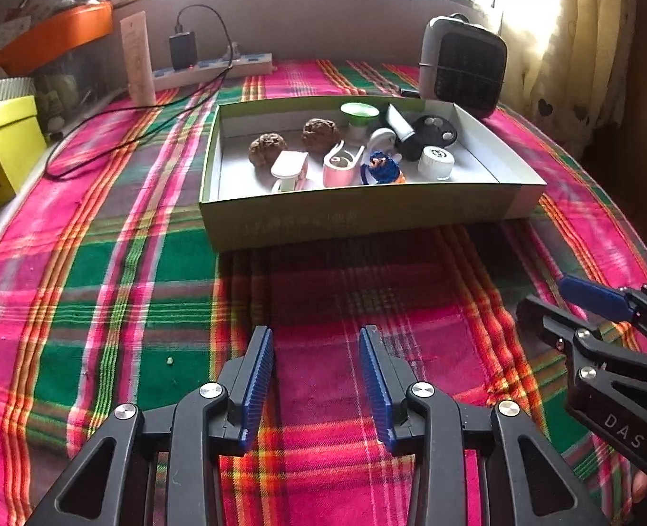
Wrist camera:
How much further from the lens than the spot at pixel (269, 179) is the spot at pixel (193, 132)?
2.1 in
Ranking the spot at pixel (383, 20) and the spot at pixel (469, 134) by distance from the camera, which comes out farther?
the spot at pixel (383, 20)
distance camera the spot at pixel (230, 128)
9.2 in
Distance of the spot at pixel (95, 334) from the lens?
4.6 in
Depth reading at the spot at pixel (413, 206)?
6.2 in
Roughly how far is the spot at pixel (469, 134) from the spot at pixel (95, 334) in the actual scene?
13.4 in
